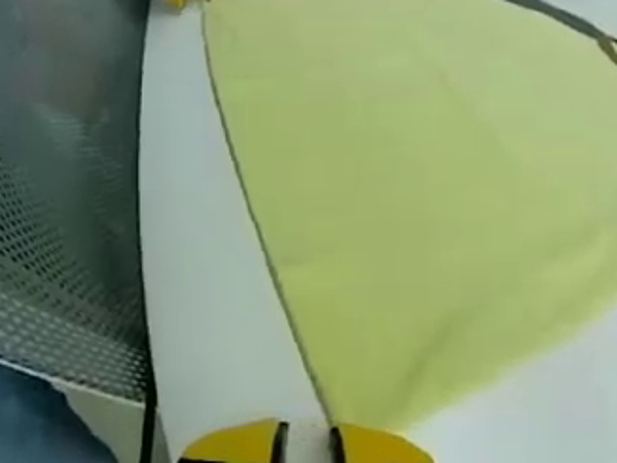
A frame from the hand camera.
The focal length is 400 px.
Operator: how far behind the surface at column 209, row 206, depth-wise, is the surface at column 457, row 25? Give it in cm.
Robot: 11.9 cm
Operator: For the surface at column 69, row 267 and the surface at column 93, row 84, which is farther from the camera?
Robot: the surface at column 93, row 84
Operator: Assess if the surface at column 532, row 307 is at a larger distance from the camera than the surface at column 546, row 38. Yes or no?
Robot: no
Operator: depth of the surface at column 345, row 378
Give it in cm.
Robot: 13.5 cm
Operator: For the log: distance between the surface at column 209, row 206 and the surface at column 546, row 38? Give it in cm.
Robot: 34.4 cm
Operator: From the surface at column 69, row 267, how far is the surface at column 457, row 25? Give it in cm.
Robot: 33.7 cm
